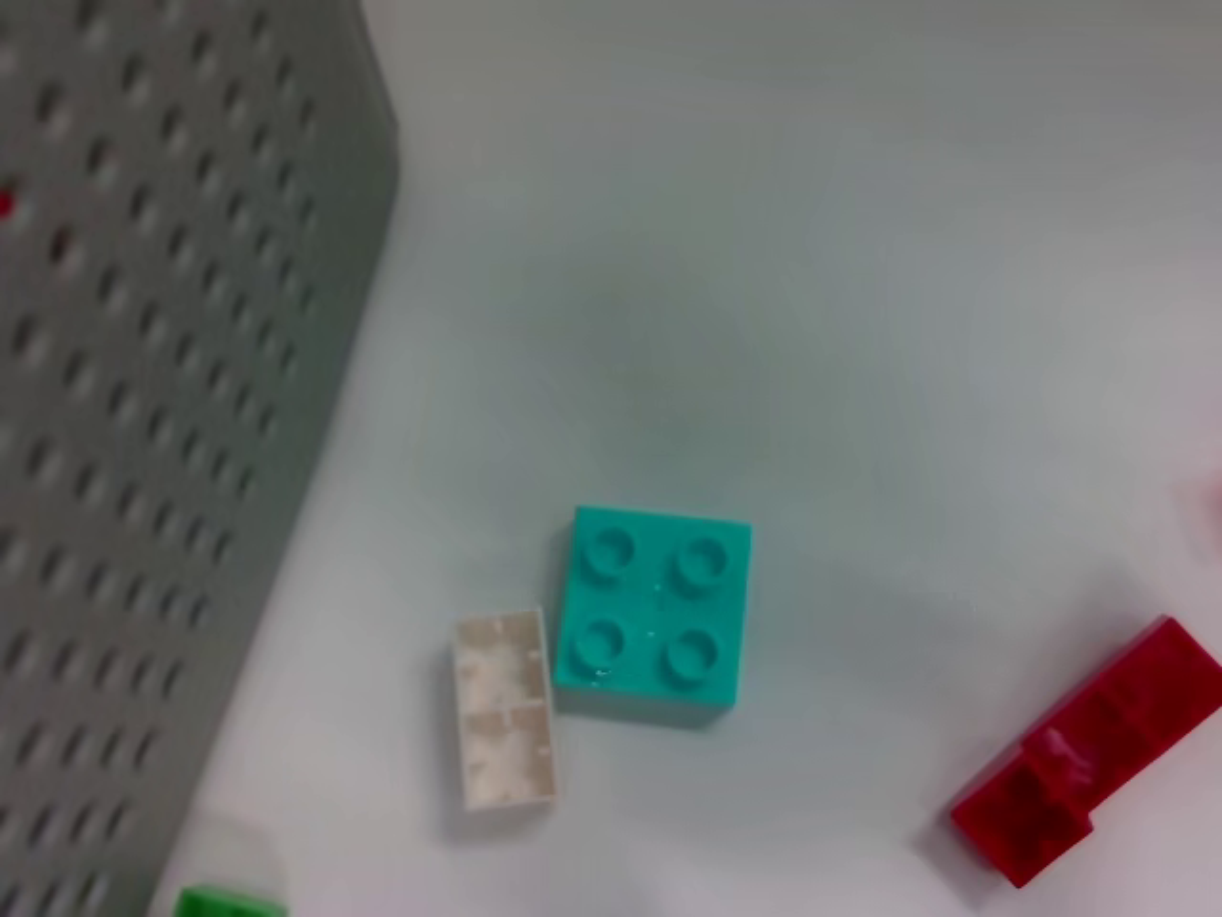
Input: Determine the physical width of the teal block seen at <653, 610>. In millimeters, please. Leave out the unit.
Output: 31
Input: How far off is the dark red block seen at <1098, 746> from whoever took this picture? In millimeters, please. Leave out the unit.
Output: 188
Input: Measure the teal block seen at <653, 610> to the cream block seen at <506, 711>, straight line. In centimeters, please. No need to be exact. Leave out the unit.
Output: 3
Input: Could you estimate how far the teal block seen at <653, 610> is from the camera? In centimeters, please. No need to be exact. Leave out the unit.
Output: 20
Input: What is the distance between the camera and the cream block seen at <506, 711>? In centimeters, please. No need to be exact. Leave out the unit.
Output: 20
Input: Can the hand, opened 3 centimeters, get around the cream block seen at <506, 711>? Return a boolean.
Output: True
